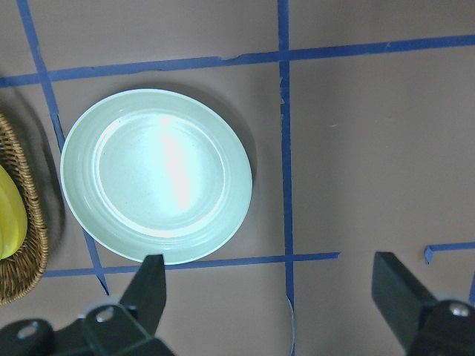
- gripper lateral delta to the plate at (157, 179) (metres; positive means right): -0.110
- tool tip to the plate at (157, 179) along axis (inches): 8.7
